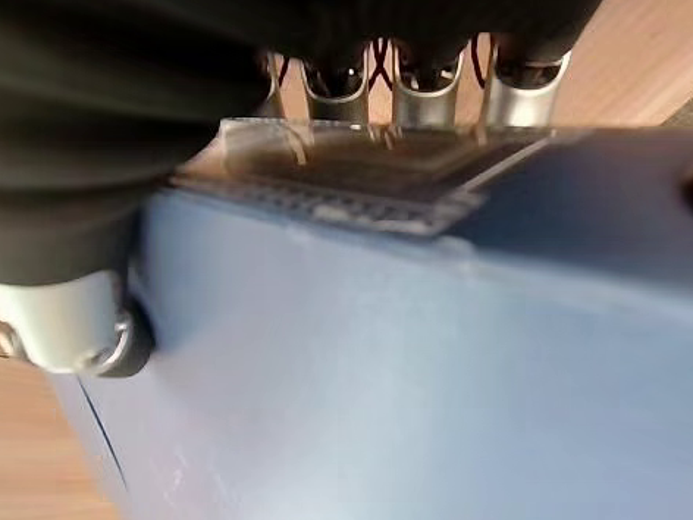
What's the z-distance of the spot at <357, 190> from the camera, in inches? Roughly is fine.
3 inches
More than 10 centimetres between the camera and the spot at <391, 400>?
No
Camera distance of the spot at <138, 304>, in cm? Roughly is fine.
11 centimetres
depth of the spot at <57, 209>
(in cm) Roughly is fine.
7 centimetres
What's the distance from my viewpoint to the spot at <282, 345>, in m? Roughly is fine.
0.07 metres
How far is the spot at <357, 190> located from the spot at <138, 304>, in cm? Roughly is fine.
7 centimetres
